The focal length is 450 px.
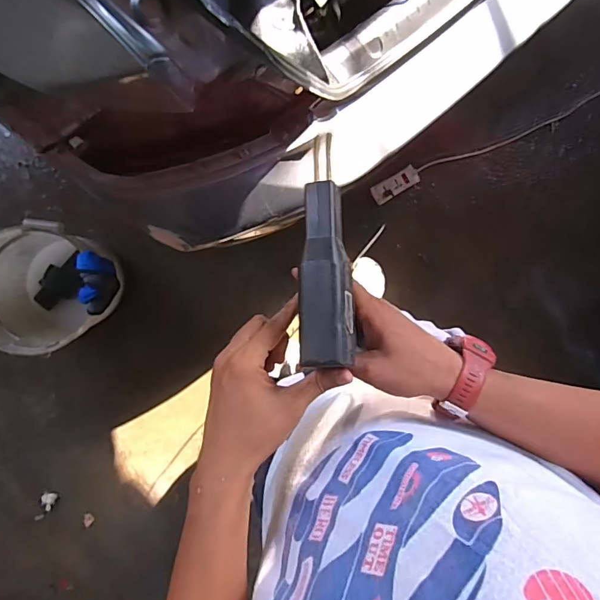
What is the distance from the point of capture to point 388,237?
4.717 ft

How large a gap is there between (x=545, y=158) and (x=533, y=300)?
19.37 inches

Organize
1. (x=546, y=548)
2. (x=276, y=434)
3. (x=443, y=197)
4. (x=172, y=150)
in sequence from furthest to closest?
(x=443, y=197) > (x=172, y=150) > (x=276, y=434) > (x=546, y=548)

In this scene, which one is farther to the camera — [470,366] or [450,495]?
[470,366]

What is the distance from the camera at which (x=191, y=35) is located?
417mm

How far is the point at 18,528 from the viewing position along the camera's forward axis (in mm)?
1500

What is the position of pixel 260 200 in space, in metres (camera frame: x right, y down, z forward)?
(-0.063, -0.174, 0.743)

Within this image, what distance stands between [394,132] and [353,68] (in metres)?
0.147

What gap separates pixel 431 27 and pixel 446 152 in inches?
27.94

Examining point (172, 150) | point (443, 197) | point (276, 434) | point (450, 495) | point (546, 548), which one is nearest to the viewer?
point (546, 548)

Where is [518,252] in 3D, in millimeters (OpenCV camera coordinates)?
(751, -172, 1470)

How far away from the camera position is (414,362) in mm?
401

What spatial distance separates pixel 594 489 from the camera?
1.215 ft

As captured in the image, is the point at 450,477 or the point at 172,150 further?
the point at 172,150

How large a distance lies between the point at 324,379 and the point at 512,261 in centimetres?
129.5

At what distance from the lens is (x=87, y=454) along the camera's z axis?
4.912ft

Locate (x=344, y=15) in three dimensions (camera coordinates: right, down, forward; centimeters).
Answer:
(8.9, -55.6, 81.0)

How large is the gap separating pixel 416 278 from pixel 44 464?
50.87 inches

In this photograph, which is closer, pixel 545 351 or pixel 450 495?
pixel 450 495

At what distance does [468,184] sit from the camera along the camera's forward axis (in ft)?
4.724

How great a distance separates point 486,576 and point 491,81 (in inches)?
59.44

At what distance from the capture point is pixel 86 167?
2.083ft

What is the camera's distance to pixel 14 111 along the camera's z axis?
21.99 inches
